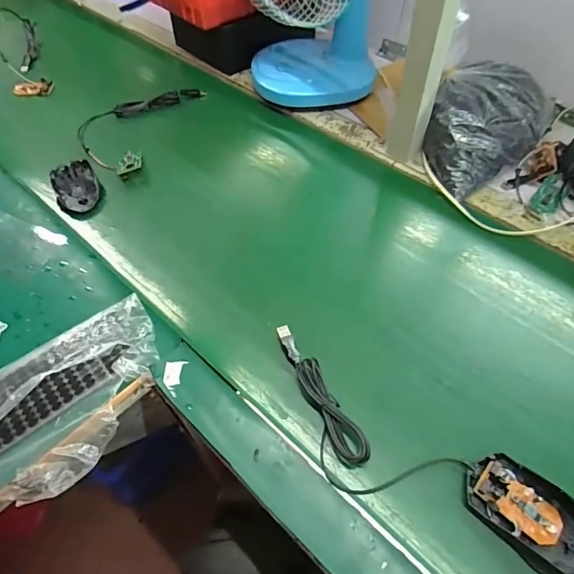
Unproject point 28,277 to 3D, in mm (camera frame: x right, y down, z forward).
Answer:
(-322, -11, 539)

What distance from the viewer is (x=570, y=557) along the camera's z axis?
0.354 m

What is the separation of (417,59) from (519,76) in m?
0.194

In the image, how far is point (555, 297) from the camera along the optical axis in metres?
0.509

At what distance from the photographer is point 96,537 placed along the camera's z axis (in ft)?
3.343

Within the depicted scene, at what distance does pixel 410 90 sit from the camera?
1.877 ft

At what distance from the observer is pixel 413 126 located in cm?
60.4

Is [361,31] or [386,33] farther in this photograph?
[386,33]

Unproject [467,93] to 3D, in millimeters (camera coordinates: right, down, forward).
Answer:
(257, -275, 615)

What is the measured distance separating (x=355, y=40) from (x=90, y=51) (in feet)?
2.716

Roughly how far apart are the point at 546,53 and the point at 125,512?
129.2cm

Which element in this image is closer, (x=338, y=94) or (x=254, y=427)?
(x=254, y=427)

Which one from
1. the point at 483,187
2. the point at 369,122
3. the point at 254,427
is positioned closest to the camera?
the point at 254,427

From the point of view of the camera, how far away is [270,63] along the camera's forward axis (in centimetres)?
73.6

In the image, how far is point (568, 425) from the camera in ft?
1.358

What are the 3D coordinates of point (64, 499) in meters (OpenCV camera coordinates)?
(-0.537, 0.513, 1.045)

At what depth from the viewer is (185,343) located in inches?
18.90

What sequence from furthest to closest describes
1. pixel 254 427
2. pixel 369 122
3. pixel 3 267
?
pixel 369 122
pixel 3 267
pixel 254 427

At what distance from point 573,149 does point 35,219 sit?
0.782 metres

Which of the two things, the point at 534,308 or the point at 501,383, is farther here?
the point at 534,308

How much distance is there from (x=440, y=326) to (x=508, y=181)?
0.857 ft

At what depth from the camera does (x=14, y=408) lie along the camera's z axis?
1.417ft

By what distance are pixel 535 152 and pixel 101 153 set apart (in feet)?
2.181
